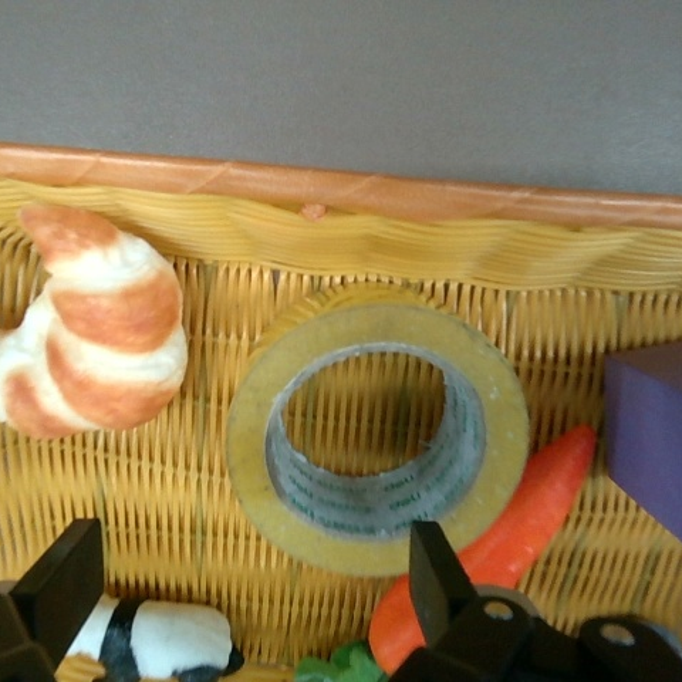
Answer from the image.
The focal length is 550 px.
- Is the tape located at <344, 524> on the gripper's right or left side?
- My answer: right.
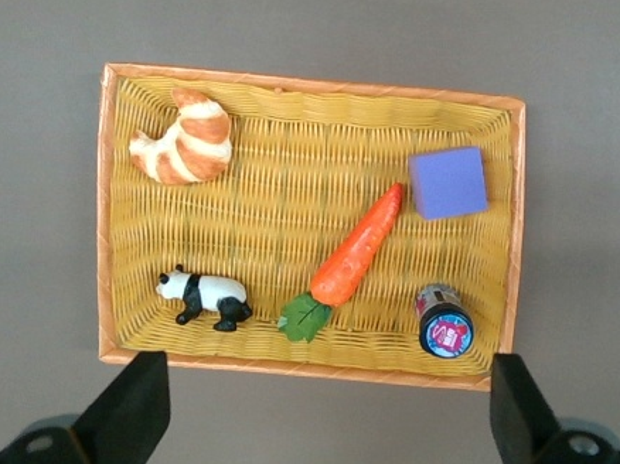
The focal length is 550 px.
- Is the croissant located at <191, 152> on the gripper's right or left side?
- My answer: left.
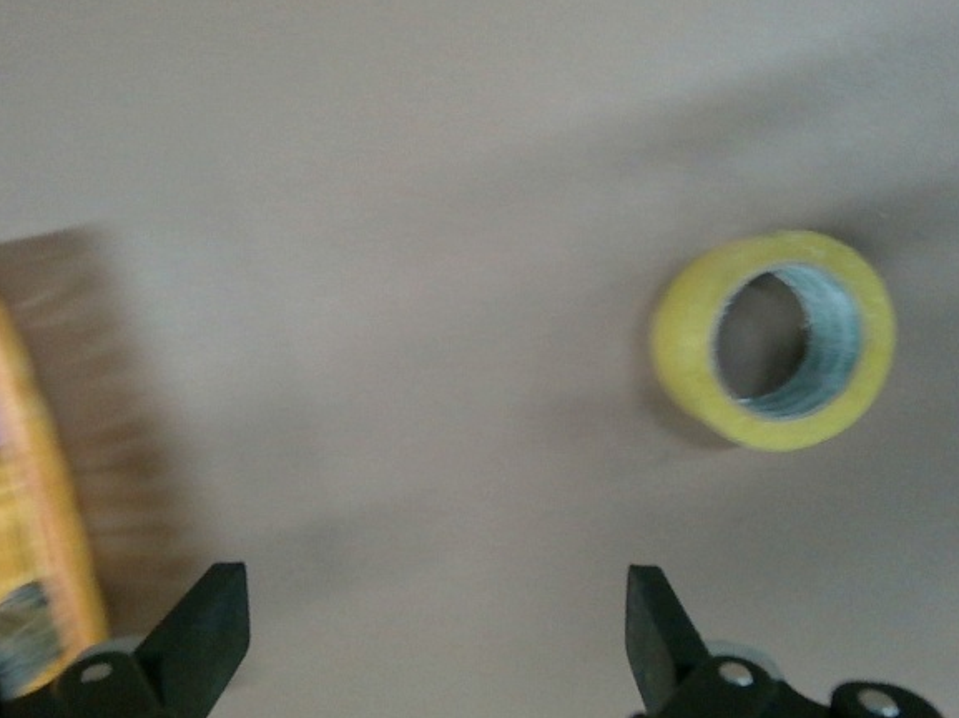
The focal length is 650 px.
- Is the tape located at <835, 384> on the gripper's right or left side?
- My answer: right.
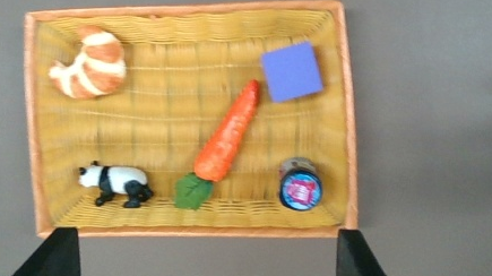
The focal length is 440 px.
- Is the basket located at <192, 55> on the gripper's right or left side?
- My answer: left.
